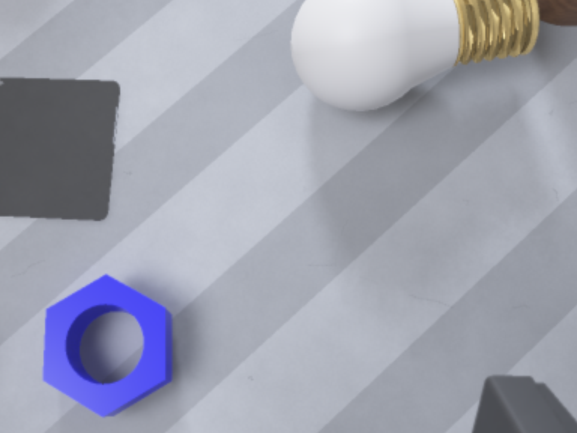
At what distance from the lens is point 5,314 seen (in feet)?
0.815

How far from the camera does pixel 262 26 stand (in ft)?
0.917

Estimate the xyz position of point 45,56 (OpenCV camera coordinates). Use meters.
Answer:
(-0.092, -0.061, 0.273)

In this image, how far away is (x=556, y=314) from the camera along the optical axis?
25.9 centimetres

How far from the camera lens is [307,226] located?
26.2 centimetres

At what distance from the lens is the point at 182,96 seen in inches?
10.68

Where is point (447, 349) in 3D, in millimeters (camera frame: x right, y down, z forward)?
(52, 44, 254)

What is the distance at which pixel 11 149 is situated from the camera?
0.262m

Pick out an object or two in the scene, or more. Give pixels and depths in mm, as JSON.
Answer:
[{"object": "bulb", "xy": [403, 33], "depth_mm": 234}, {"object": "nut", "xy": [69, 336], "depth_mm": 232}, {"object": "card", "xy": [2, 146], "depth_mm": 262}]

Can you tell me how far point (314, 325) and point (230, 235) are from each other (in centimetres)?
4.2

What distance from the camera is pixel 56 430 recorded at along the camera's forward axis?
240 mm

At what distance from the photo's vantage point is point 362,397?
0.249 metres
